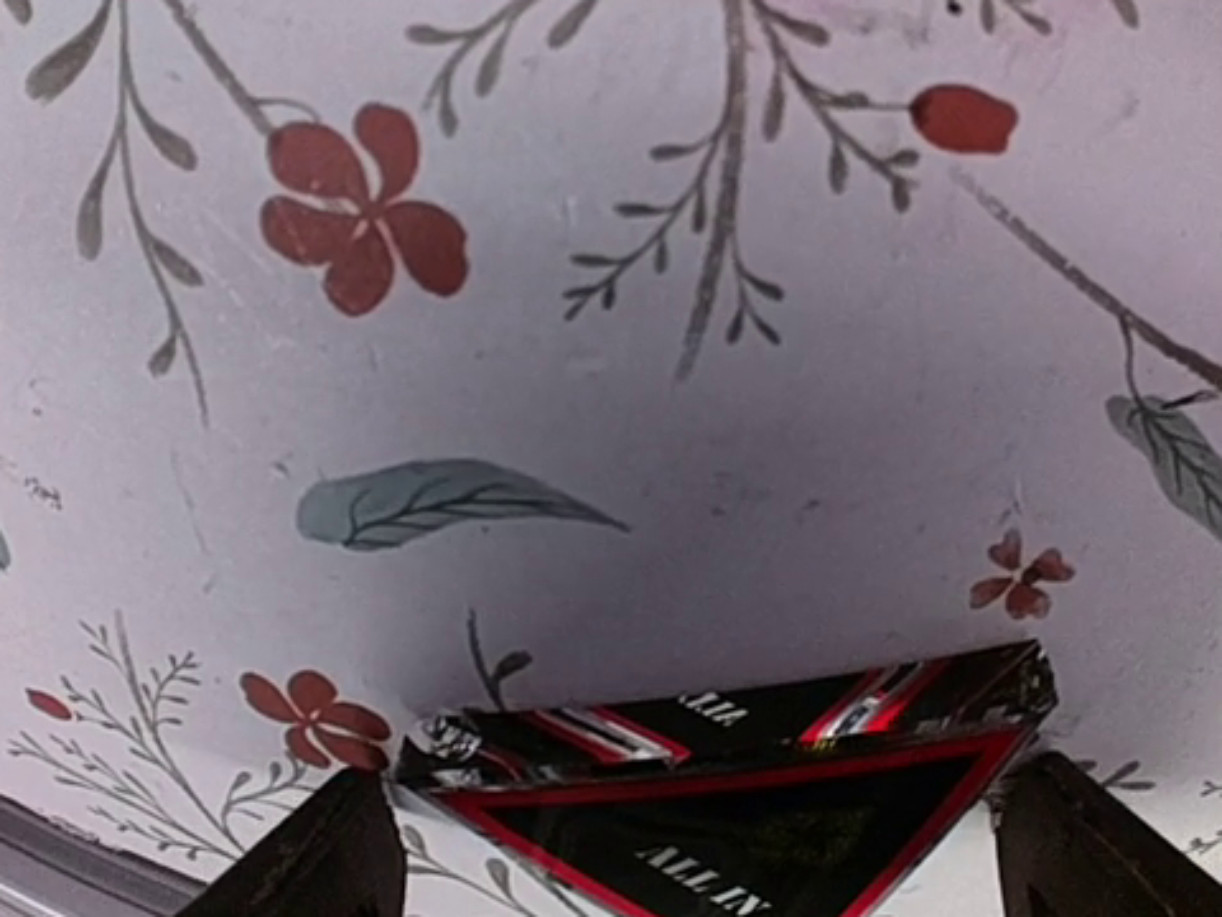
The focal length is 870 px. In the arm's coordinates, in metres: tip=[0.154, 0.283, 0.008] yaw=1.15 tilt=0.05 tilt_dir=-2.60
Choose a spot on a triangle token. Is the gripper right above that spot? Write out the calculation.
Triangle token: pixel (737, 808)
Going straight down, the gripper lands at: (700, 812)
Offset right in the picture ≈ 0.004 m
Offset up in the picture ≈ 0.011 m
Picture right, in the arm's axes = (cos(yaw), sin(yaw)) = (cos(1.15), sin(1.15)) = (0.408, 0.913)
Picture up, in the arm's axes = (-sin(yaw), cos(yaw)) = (-0.913, 0.408)
Move = offset right × picture right + offset up × picture up = 0.004 × (0.408, 0.913) + 0.011 × (-0.913, 0.408) = (-0.008, 0.008) m
Goal = tip + move = (0.154, 0.283) + (-0.008, 0.008) = (0.146, 0.291) m
Distance to move = √((-0.008)² + 0.008²) = 0.011 m
Lined up (within 0.02 m)? 0.011 < 0.02, so yes
